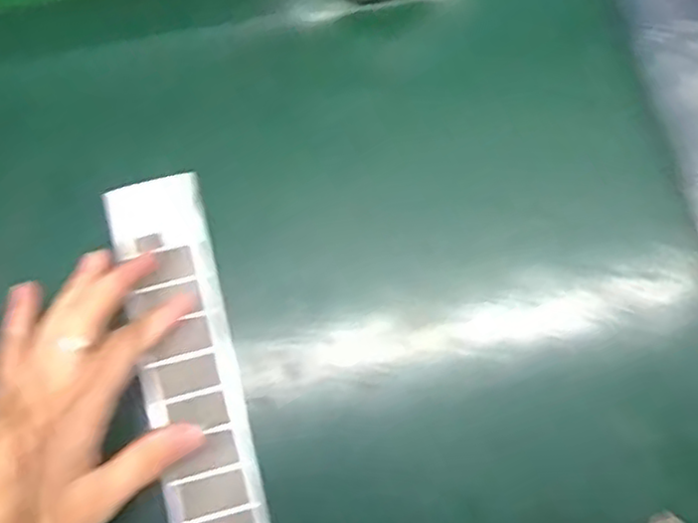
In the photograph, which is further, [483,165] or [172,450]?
[483,165]

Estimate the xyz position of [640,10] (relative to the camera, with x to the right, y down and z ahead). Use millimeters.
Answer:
(187, -161, 441)

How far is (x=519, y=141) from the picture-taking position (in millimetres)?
449

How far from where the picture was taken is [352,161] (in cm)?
46.3

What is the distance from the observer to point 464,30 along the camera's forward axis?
0.44 meters

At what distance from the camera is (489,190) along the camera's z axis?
45.9cm

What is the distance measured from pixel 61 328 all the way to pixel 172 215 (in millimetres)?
92

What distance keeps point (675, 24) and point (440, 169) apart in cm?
17.3

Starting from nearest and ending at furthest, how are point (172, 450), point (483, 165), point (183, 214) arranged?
point (172, 450) → point (183, 214) → point (483, 165)

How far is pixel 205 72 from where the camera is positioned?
441 mm

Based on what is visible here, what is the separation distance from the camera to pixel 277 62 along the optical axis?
441 mm

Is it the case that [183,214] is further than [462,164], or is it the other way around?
[462,164]

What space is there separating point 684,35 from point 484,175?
15.2 centimetres

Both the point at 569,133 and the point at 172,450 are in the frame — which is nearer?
the point at 172,450

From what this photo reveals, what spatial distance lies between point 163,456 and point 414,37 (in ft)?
0.95

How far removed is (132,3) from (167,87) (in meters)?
0.06

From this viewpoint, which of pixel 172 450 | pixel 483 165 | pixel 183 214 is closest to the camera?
pixel 172 450

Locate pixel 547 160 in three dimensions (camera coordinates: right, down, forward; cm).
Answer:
(12.8, -6.5, 44.7)

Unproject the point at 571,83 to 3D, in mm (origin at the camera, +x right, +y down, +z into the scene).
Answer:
(141, -113, 438)

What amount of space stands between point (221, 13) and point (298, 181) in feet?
0.38

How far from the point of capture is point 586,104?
17.28 inches

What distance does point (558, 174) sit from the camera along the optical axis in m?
0.45

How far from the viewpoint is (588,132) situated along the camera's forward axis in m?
0.44
